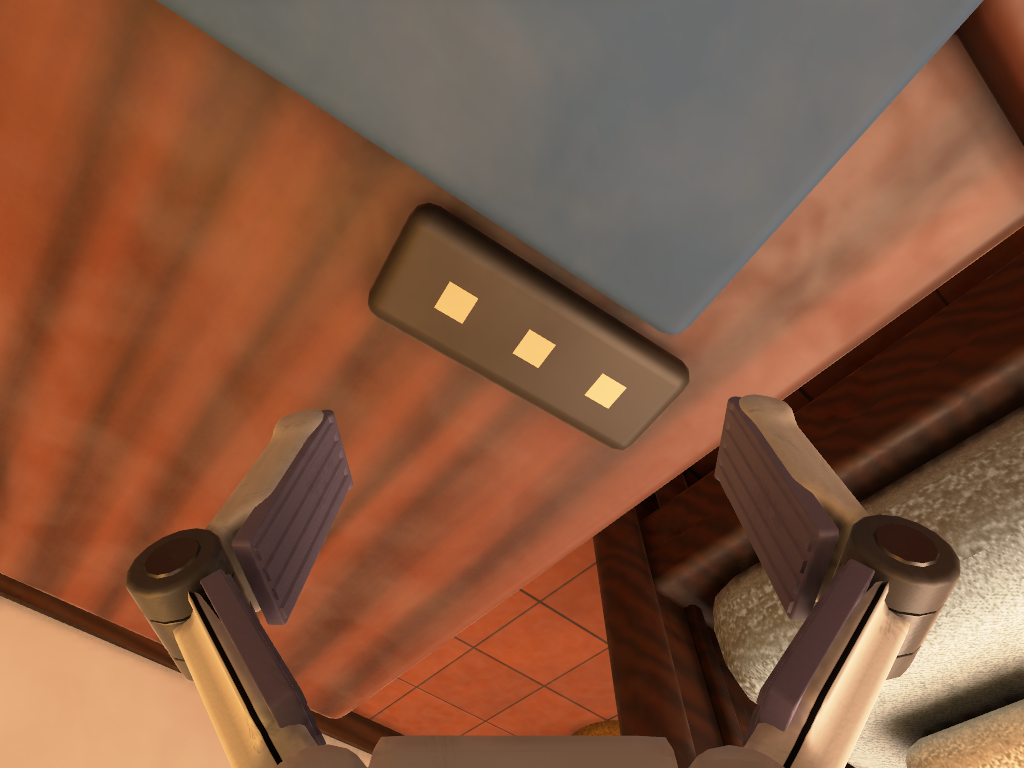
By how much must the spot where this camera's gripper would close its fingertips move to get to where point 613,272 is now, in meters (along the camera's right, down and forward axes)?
(0.030, -0.052, 0.043)

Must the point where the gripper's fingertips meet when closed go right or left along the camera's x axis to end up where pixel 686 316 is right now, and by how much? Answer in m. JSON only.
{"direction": "right", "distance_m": 0.058}

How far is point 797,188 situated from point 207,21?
0.588ft

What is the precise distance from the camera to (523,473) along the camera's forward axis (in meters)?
0.26

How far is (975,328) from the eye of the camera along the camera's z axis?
2.523ft

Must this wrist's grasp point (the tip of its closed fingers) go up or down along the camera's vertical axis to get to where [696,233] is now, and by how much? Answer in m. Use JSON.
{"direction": "up", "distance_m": 0.064}

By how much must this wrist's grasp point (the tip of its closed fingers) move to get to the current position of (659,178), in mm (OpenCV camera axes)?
(41, -78, 27)

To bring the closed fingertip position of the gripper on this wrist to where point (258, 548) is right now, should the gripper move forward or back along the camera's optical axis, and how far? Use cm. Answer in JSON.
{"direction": "back", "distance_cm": 4.0}

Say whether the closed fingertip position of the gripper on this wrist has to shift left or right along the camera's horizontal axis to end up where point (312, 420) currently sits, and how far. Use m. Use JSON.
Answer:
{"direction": "left", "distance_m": 0.052}

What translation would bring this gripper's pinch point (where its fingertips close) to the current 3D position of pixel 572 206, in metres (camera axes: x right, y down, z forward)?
(0.015, -0.071, 0.032)

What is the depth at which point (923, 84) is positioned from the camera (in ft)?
0.56

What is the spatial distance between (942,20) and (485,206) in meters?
0.13

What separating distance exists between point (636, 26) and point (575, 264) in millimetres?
68

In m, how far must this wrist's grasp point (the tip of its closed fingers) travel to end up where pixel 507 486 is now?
0.13

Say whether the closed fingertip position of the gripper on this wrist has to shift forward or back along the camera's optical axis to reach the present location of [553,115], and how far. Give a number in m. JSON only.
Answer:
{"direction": "forward", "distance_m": 0.019}

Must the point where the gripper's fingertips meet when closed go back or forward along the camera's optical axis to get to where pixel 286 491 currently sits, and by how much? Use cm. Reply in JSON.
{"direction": "back", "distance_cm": 2.8}

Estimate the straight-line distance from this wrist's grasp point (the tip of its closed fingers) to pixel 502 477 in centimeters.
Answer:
13.0

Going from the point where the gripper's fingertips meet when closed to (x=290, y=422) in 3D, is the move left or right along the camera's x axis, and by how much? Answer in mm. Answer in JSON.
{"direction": "left", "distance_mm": 57}

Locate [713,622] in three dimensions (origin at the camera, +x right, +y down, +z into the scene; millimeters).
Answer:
(381, 451, 992)

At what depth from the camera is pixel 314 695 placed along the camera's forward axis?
36.6 centimetres
